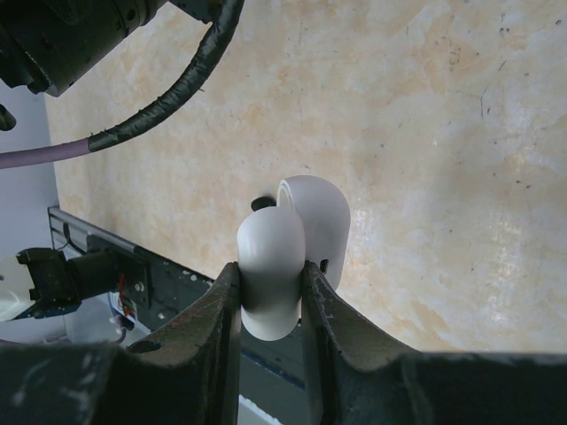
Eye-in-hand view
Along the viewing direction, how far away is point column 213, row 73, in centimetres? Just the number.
36.6
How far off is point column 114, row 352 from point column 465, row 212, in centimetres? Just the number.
23.3
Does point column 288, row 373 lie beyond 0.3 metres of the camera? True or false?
True.
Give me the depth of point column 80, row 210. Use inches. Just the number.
26.4
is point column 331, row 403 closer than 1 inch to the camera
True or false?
False.
